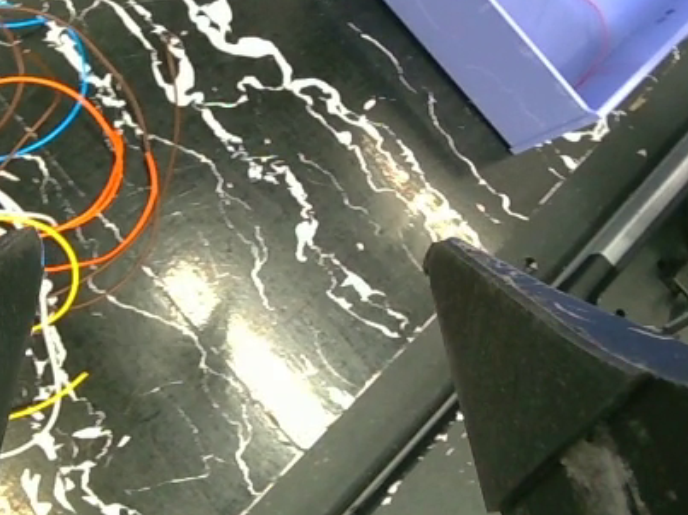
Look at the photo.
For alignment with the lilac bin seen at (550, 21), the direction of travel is right.
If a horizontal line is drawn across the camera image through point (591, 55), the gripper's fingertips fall below it.
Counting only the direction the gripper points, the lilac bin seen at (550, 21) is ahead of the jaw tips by 24.5 centimetres.
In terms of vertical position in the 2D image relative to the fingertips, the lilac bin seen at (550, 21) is further up.
